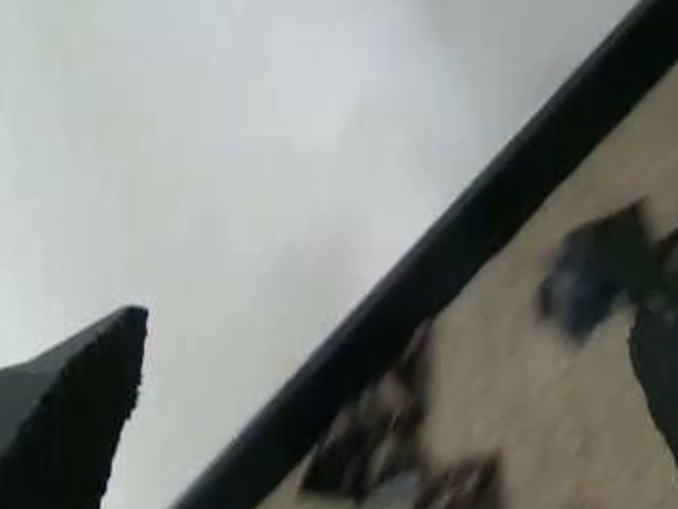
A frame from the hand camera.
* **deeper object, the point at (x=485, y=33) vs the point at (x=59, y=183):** the point at (x=485, y=33)
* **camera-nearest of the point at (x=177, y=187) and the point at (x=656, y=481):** the point at (x=656, y=481)
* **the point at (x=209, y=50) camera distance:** 36.1cm
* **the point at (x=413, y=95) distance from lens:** 41.6cm
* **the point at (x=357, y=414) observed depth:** 45.2cm
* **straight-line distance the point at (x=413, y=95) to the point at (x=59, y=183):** 22.2cm
